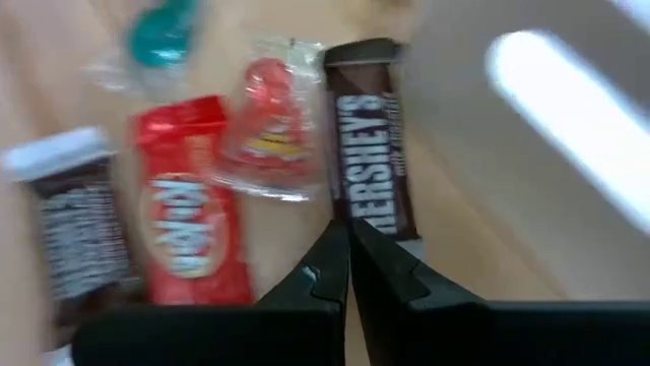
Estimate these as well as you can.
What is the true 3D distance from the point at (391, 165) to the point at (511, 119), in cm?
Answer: 3.8 cm.
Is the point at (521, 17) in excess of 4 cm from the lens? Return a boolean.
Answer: True
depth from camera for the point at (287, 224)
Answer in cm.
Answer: 11.5 cm.
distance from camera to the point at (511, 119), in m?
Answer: 0.089 m.
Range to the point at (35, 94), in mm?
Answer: 135 mm.
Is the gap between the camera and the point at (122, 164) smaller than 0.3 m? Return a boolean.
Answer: True
